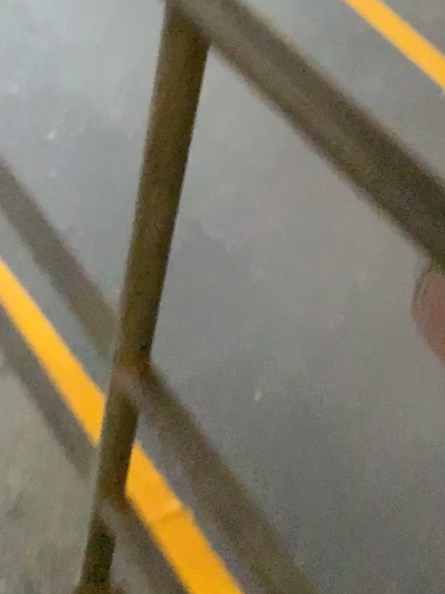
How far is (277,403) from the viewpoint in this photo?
3.08 m

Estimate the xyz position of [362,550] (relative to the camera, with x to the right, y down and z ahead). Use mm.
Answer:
(370, 670, 2714)

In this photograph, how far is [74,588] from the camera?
1.45 m

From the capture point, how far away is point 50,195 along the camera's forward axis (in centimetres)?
337

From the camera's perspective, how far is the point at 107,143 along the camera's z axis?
3.68 metres

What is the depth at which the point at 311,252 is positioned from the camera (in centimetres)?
356

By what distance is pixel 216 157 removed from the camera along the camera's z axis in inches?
160

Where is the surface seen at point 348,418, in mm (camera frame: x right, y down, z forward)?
(377, 361, 3062)

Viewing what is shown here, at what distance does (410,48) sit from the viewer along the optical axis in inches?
35.4

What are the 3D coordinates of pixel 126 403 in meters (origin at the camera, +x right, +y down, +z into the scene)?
(-0.10, 0.12, 1.10)

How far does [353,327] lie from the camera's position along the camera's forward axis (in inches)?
131

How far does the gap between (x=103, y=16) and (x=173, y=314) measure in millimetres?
1821

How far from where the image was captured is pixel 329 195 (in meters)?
3.85
